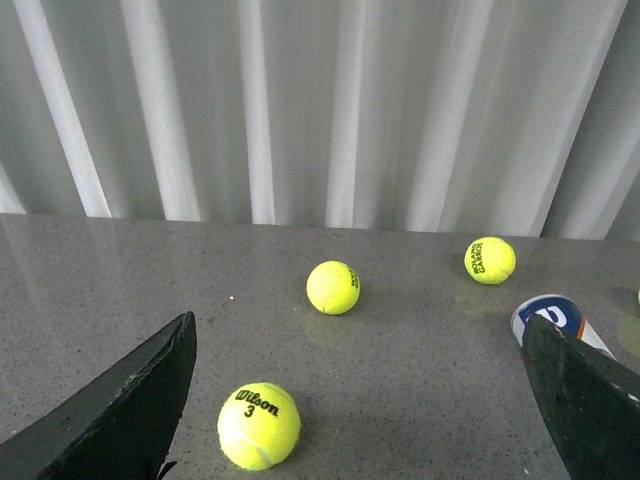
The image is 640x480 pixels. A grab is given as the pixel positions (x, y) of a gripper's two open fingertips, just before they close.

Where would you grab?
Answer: [[461, 254], [518, 271]]

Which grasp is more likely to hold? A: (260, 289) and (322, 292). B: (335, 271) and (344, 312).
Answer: B

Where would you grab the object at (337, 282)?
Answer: [[300, 291], [365, 289]]

